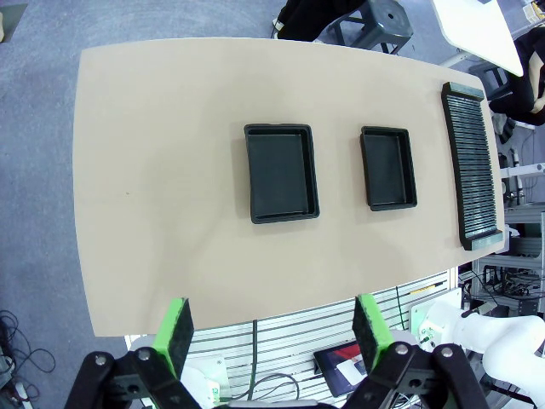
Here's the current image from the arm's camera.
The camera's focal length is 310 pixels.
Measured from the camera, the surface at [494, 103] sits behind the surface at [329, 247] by 121.6 cm.
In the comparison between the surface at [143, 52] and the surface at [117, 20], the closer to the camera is the surface at [143, 52].
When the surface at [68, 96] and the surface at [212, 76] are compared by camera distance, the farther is the surface at [68, 96].
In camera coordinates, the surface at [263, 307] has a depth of 59.9 cm.
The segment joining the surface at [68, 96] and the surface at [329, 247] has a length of 145.9 cm.
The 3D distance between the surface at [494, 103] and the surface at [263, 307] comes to 239.5 cm.
